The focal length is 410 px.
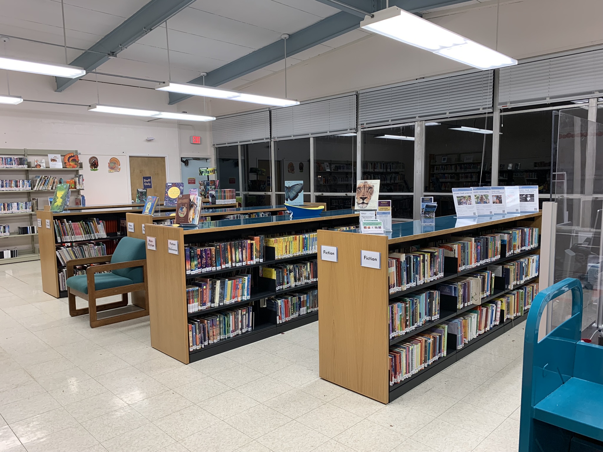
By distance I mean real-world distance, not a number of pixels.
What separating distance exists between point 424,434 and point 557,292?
1321mm

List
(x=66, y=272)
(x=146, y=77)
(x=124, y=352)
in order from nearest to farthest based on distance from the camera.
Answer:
(x=124, y=352) → (x=66, y=272) → (x=146, y=77)

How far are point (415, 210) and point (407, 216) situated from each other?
0.89 feet

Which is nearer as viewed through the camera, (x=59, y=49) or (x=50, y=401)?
(x=50, y=401)

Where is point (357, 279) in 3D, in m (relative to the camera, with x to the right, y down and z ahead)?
(0.40, 0.39, 2.99)

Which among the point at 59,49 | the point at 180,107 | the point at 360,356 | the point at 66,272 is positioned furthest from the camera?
the point at 180,107

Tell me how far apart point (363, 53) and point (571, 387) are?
277 inches

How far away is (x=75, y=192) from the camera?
377 inches

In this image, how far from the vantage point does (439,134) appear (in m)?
6.95

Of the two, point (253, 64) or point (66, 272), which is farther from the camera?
point (253, 64)

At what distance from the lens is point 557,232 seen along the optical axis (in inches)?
85.5

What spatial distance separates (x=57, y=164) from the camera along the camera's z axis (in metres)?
9.09

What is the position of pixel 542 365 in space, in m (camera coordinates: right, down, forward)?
(0.99, 0.57, 1.70)

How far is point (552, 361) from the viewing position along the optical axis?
1.77 meters

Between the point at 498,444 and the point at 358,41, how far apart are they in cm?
710

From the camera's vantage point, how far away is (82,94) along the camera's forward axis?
9.51m

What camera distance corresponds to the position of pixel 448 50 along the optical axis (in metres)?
3.78

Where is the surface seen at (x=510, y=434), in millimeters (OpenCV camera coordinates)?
(1290, 1290, 2545)

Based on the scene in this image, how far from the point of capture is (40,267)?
7781mm

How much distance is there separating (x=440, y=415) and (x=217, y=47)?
23.5 feet

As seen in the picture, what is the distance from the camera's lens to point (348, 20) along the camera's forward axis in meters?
6.10

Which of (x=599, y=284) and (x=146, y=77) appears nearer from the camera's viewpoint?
(x=599, y=284)

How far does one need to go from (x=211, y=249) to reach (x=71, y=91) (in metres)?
7.79
